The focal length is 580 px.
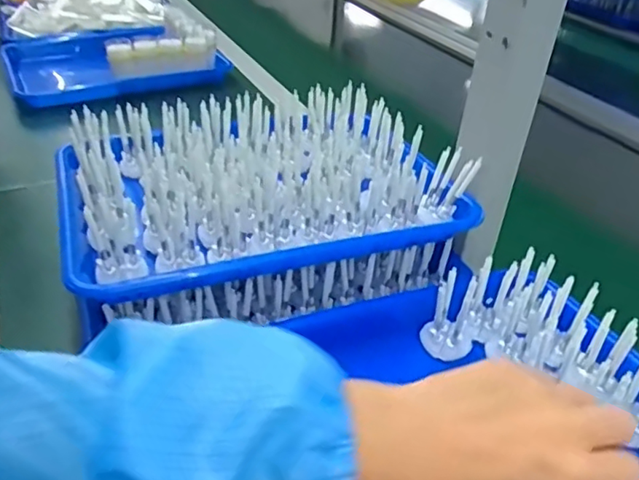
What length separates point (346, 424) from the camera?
0.26 metres

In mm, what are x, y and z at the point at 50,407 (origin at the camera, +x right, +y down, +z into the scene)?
(-108, 67, 230)

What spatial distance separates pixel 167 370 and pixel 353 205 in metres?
0.26

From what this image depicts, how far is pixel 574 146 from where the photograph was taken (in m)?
1.20

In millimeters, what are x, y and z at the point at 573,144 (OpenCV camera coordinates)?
(511, -191, 1197)

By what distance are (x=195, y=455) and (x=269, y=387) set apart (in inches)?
1.60

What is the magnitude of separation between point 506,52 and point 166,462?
37.5 cm

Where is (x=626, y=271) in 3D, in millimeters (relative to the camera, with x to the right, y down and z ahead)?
(647, 66, 1250)

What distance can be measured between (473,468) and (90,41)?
937 millimetres

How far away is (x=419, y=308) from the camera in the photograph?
0.46 metres

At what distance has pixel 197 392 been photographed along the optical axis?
9.64 inches

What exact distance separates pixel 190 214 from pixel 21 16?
78.1 cm

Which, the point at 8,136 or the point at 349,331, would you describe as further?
the point at 8,136

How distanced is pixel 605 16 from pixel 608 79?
13.7 centimetres

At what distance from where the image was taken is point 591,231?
1.25 metres

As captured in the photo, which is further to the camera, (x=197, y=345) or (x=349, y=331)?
(x=349, y=331)

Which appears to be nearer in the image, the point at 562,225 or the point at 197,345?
the point at 197,345

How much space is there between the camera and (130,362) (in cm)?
24.5

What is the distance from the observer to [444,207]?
488mm

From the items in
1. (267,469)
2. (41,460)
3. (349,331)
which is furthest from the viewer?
(349,331)

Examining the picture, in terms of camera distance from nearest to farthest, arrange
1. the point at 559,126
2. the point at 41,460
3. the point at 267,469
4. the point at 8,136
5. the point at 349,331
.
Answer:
1. the point at 41,460
2. the point at 267,469
3. the point at 349,331
4. the point at 8,136
5. the point at 559,126

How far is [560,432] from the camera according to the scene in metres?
0.27

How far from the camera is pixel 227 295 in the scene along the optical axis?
1.483 feet
